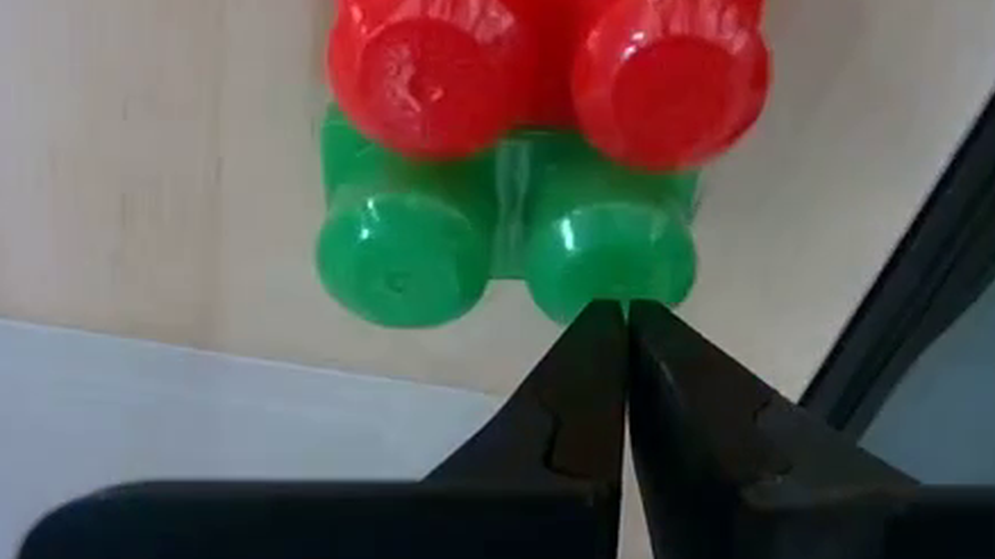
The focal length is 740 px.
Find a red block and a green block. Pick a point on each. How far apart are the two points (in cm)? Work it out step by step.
Red block: pixel (544, 12), depth ≈ 10.3 cm
Green block: pixel (534, 212), depth ≈ 11.7 cm
Offset across the image ≈ 2.8 cm
Depth offset = 11.7 - 10.3 = 1.4 cm
Total distance = sqrt(offset across the image^2 + depth offset^2) = sqrt(2.8^2 + 1.4^2) = 3.1 cm
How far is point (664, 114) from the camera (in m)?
0.097
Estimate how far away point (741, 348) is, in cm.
17.4
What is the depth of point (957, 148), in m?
0.146
